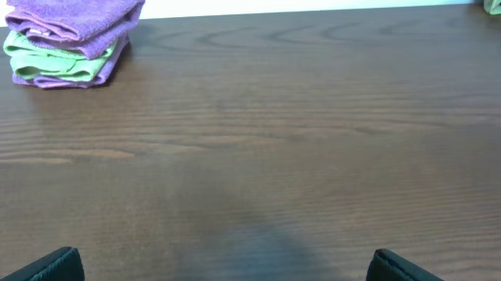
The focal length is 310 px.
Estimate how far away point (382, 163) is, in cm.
31.1
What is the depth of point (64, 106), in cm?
37.5
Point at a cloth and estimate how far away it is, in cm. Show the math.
Position in the image: (70, 15)
Edges: (7, 21), (137, 21)
Size in the image = 137 - 7 = 130 px
True size ~ 15.8 cm
Distance = focal length * true size / size in the image = 310 * 15.8 / 130 = 37.7 cm
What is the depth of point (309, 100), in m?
0.385
